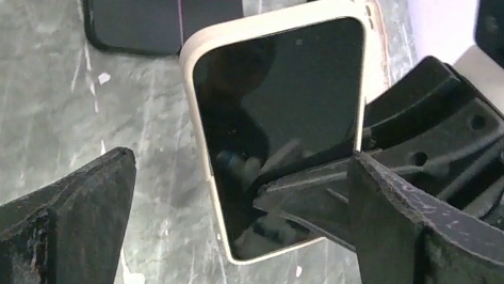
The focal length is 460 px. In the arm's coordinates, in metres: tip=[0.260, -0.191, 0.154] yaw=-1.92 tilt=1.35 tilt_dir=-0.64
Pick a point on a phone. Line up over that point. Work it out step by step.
Phone: pixel (271, 63)
Spot straight below the gripper: (27, 189)
Gap right in the picture ≈ 0.014 m
Gap up in the picture ≈ 0.038 m
Picture right, in the arm's axes = (cos(yaw), sin(yaw)) = (cos(-1.92), sin(-1.92)) = (-0.342, -0.940)
Picture up, in the arm's axes = (-sin(yaw), cos(yaw)) = (0.940, -0.342)
Move = gap right * picture right + gap up * picture up = 0.014 * (-0.342, -0.940) + 0.038 * (0.940, -0.342) = (0.031, -0.026) m
New position = tip + move = (0.260, -0.191) + (0.031, -0.026) = (0.291, -0.217) m
Distance to move = sqrt(0.031^2 + (-0.026)^2) = 0.040 m
Lined up already (within 0.02 m)? 0.040 >= 0.02, so no
